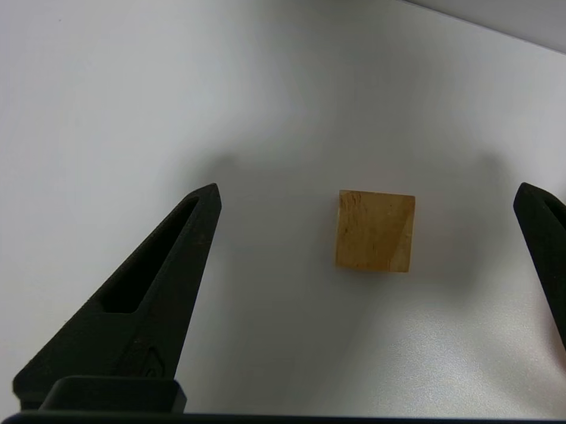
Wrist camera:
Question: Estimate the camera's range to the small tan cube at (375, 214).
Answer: Close to 12.9 centimeters.

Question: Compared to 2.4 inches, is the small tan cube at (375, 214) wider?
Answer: nope

